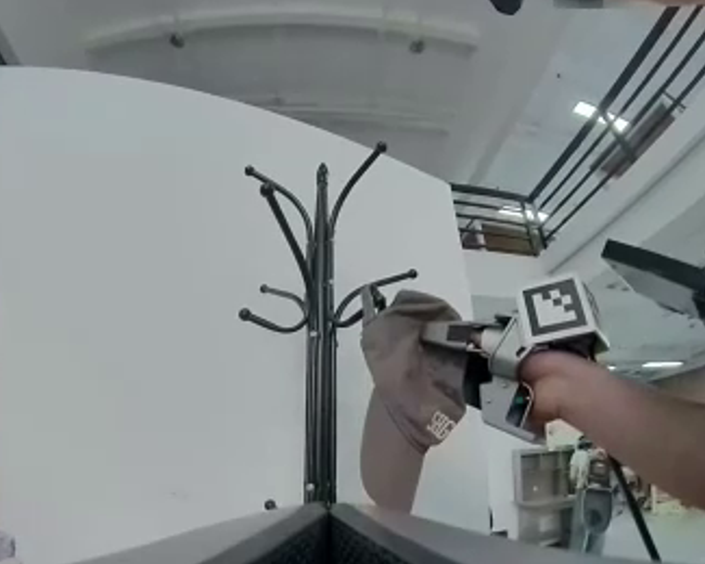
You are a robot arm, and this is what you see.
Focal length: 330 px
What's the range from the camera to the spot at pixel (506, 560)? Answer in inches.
Approximately 2.2 inches.
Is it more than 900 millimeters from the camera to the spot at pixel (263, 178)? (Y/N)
N
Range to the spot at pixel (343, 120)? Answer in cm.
I'd say 502.7 centimeters.
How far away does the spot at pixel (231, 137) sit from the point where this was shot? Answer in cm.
I'd say 117.8 centimeters.
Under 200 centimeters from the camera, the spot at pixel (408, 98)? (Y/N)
N
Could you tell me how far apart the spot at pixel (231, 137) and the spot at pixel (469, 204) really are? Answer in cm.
About 268.8 centimeters apart.
